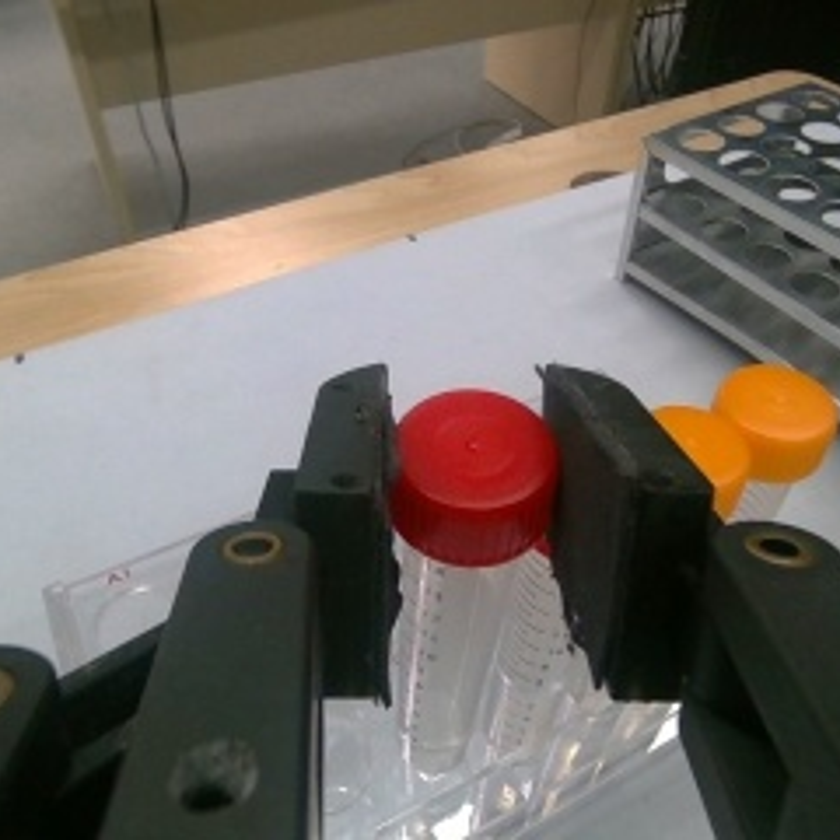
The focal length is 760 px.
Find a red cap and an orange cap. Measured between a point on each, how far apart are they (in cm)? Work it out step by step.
Red cap: at (477, 453), depth ≈ 10.2 cm
Orange cap: at (771, 400), depth ≈ 13.5 cm
Difference across the image ≈ 5.7 cm
Depth difference = 13.5 − 10.2 = 3.3 cm
Distance = √(difference across the image² + depth difference²) = √(5.7² + 3.3²) = 6.6 cm
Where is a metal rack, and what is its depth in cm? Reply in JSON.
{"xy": [806, 201], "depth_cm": 27.5}
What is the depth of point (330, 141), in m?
2.03
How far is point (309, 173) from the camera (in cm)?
191.7
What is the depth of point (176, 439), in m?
0.30
